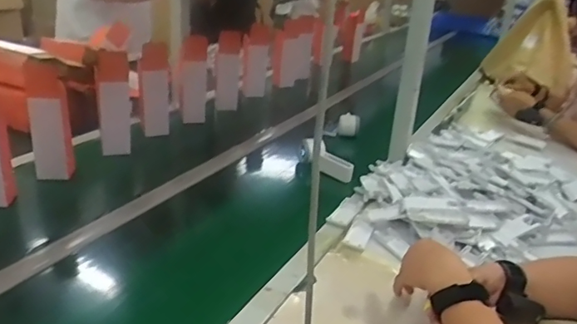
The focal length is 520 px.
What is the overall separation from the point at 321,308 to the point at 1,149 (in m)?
0.629

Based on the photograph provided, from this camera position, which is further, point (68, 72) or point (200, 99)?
point (200, 99)

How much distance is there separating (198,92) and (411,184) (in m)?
0.674

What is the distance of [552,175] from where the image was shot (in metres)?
1.220

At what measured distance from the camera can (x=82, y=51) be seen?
1.381m

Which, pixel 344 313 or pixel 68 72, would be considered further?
pixel 68 72

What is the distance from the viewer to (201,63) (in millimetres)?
1390

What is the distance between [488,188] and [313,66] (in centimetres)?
119.7

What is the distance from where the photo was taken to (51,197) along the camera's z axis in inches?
43.43

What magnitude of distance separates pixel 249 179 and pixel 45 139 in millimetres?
776

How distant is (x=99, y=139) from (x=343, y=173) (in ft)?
1.839

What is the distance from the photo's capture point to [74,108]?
1.272 metres

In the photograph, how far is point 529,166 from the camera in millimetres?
1269

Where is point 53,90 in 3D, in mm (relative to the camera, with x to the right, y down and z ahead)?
(-453, -137, 994)

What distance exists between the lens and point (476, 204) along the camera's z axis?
3.291ft

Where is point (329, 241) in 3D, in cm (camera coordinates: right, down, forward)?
(7.2, 13.9, 90.0)

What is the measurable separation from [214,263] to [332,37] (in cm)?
139.8

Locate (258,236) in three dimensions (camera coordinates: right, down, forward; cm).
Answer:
(-7.5, 18.9, 130.8)

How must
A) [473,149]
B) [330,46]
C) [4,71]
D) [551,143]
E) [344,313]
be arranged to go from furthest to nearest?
1. [330,46]
2. [551,143]
3. [473,149]
4. [4,71]
5. [344,313]

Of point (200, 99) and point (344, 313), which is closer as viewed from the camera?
point (344, 313)

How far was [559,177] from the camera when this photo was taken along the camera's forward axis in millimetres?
1228

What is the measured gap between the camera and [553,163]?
4.379 feet

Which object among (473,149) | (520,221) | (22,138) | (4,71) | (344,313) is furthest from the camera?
(473,149)
